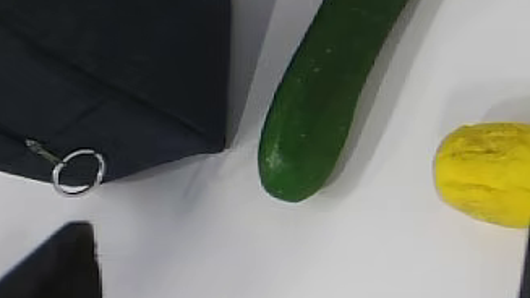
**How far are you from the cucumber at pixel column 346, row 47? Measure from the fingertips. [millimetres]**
~298 mm

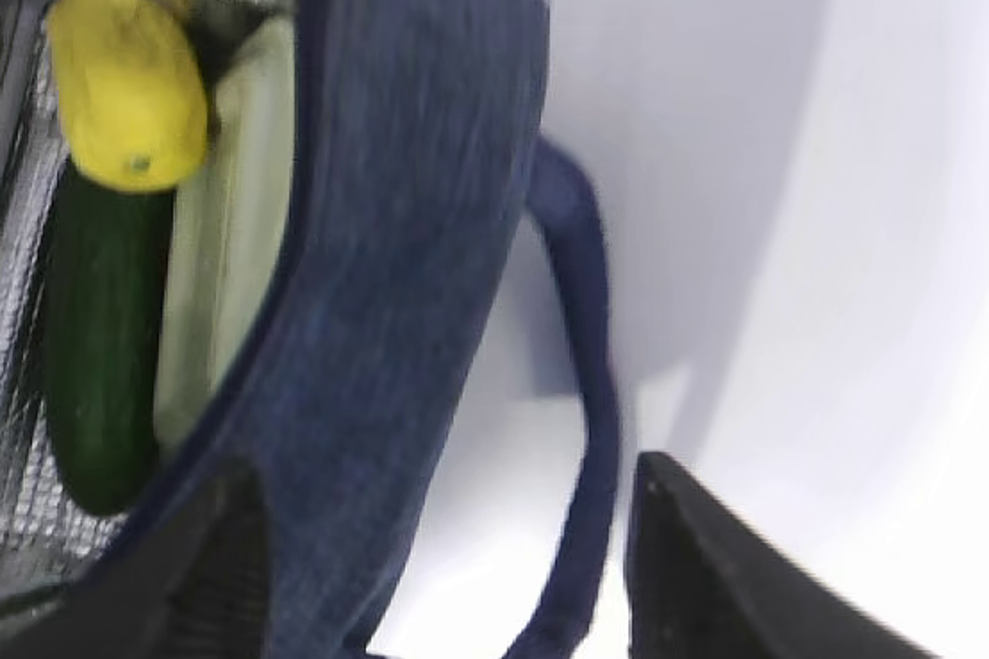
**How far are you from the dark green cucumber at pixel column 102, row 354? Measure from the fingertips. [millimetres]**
~218 mm

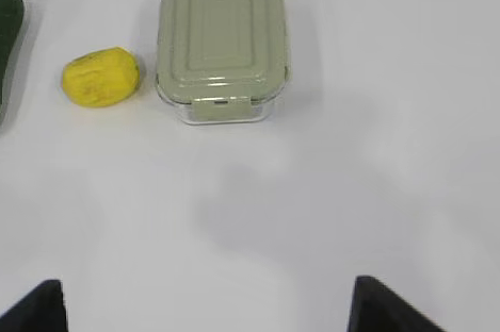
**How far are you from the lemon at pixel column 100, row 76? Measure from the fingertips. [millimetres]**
~366 mm

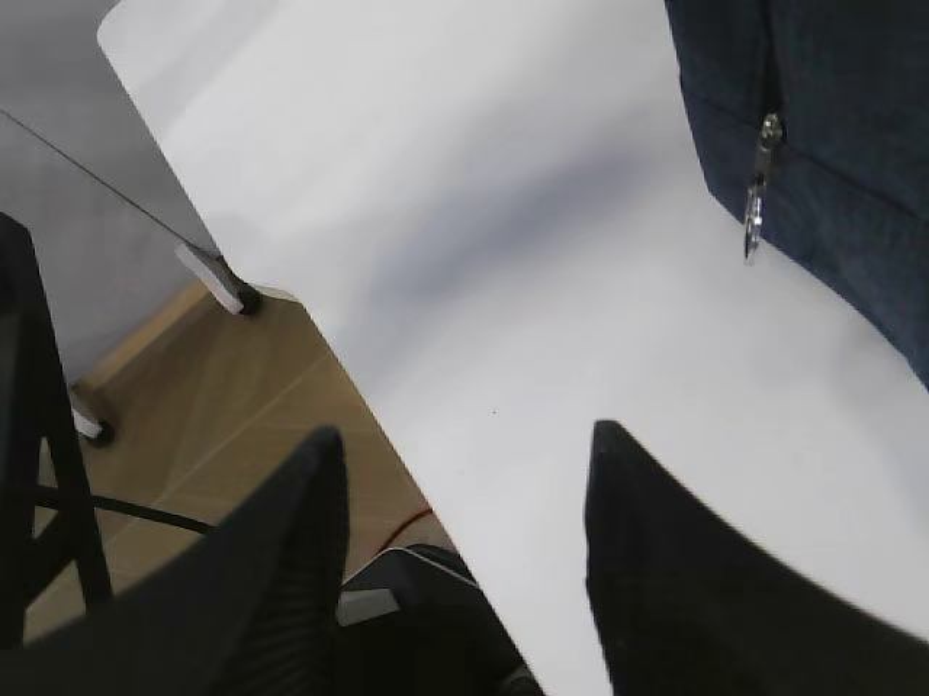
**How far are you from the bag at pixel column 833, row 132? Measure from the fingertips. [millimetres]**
~142 mm

